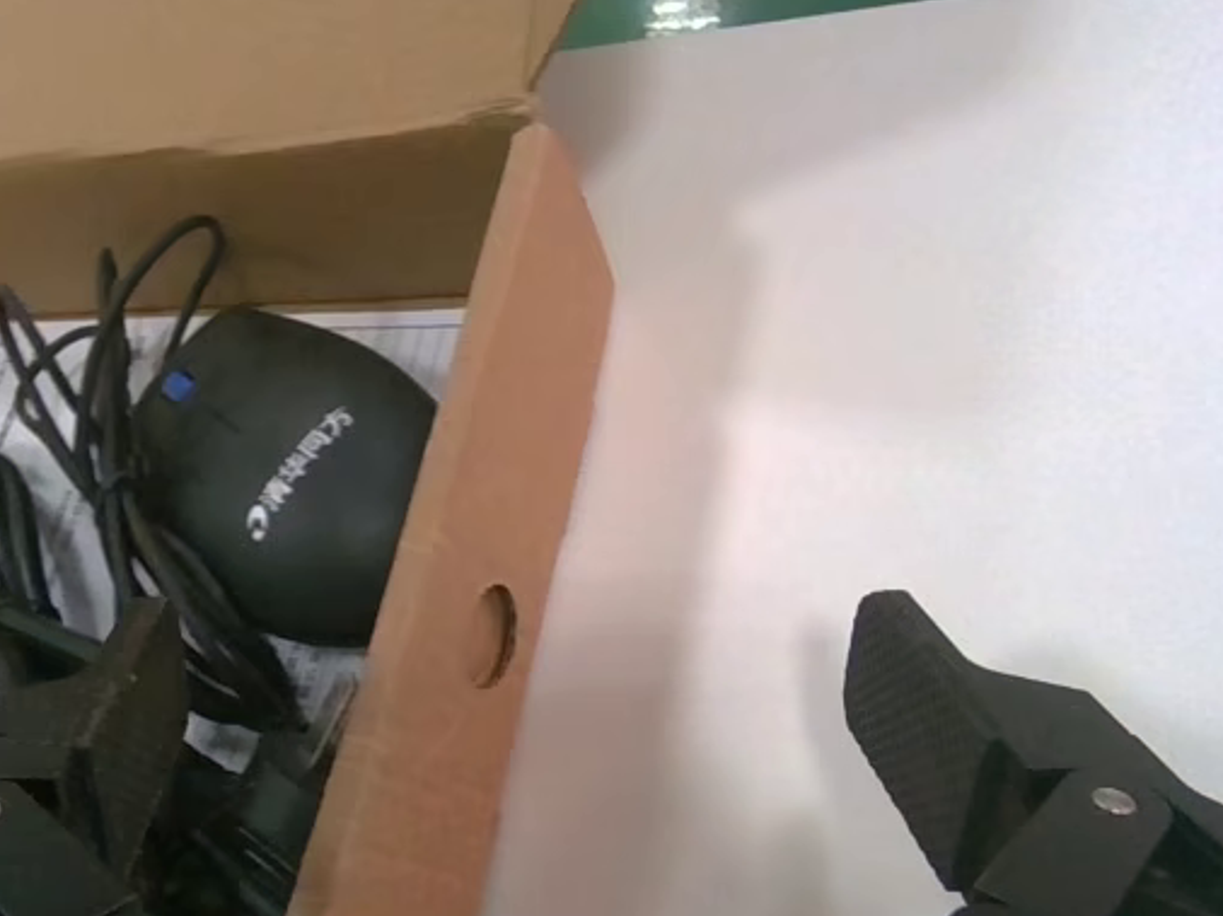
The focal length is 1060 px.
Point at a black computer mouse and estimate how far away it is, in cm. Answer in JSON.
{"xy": [276, 416], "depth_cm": 19.2}
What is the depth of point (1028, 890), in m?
0.085
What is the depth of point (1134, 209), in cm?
17.2
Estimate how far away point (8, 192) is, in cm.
23.9
